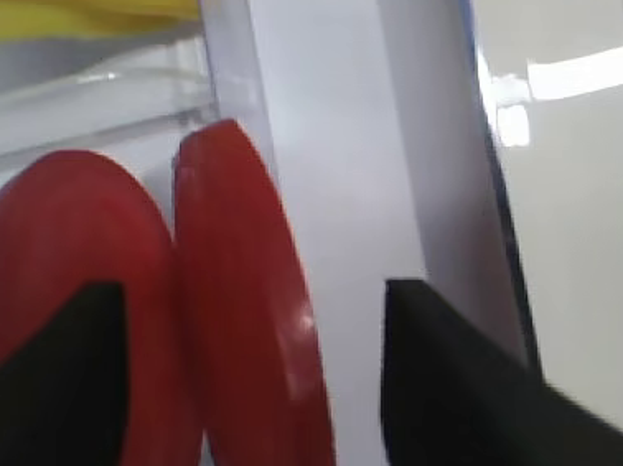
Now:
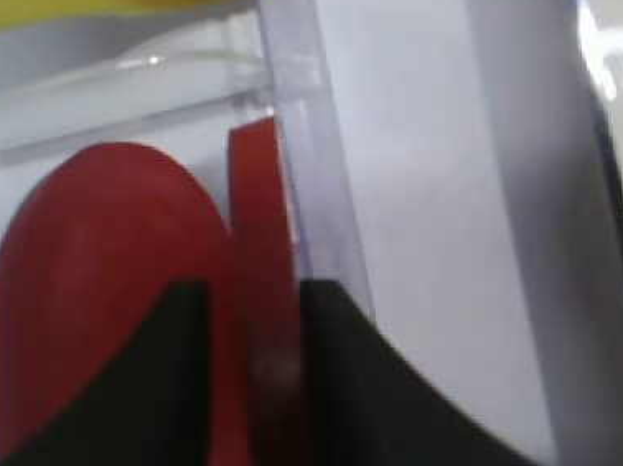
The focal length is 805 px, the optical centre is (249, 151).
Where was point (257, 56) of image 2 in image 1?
[202, 75]
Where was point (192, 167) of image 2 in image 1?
[140, 177]
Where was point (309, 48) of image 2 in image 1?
[248, 72]
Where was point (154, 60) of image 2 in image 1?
[111, 75]
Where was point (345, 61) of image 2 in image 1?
[280, 84]
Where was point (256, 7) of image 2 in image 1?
[201, 32]
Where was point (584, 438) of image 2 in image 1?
hidden
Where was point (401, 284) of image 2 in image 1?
[329, 282]
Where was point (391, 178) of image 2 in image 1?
[321, 188]
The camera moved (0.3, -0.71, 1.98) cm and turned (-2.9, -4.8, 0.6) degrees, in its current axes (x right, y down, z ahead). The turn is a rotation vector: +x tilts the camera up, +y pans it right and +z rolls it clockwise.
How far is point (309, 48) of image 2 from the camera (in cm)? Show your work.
Match in image 1: (248, 72)
Lens distortion: small
With the camera's turn undone = (248, 72) rotated by (2.9, 4.8, -0.6) degrees = (315, 30)
Parallax in y = 30 - 48 = -18 px
Pixels from centre = 30 - 151 = -121 px
Depth = (focal length · move down - pixels from centre · move ahead) / parallax = (805 · (-0.71) - (-121) · 1.98) / (-18) = (-571.55 - (-239.58)) / (-18) = -331.97 / (-18) = 18.4 cm
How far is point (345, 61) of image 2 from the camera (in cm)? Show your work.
Match in image 1: (280, 84)
Lens distortion: small
With the camera's turn undone = (280, 84) rotated by (2.9, 4.8, -0.6) degrees = (347, 41)
Parallax in y = 41 - 61 = -20 px
Pixels from centre = 41 - 151 = -110 px
Depth = (focal length · move down - pixels from centre · move ahead) / parallax = (805 · (-0.71) - (-110) · 1.98) / (-20) = (-571.55 - (-217.8)) / (-20) = -353.75 / (-20) = 17.7 cm
